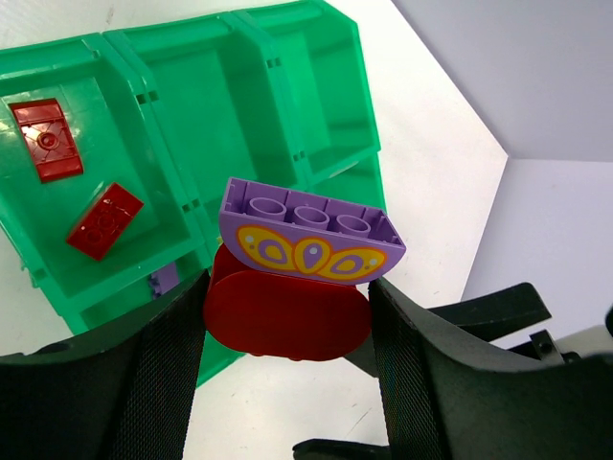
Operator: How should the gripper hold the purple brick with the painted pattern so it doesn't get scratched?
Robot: Hold it gently by its plain ends, keeping the fingertips off the painted pattern.
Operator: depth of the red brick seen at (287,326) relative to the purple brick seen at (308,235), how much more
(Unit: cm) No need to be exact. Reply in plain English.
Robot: My estimate is 2 centimeters.
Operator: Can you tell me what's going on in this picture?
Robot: A black gripper with red fingertips is by a purple toy brick with a yellow and orange pattern, above green bins holding a few toy bricks on a white surface.
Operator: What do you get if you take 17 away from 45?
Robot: Taking 17 away from 45 leaves 28.
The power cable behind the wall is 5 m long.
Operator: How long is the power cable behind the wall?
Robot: The power cable behind the wall is 5 m long.
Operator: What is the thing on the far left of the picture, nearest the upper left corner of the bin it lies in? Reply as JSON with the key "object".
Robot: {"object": "red toy brick"}
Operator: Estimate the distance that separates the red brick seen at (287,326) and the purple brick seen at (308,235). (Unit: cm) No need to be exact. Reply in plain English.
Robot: Around 4 centimeters, point to point.
